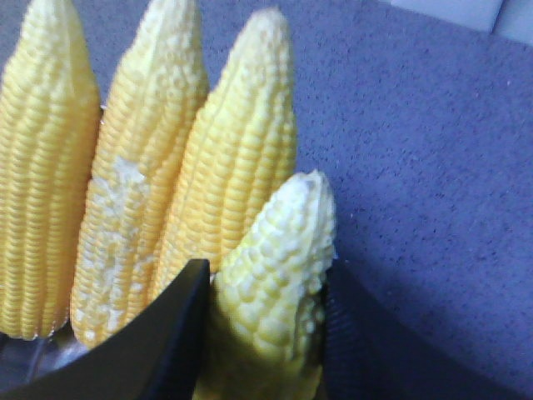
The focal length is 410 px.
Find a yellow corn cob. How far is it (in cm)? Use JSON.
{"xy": [160, 87], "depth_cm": 15.9}
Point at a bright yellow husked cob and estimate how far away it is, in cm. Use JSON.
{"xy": [265, 321], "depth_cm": 10.0}
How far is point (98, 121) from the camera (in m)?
0.177
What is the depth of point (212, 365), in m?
0.107
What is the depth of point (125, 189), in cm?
17.4
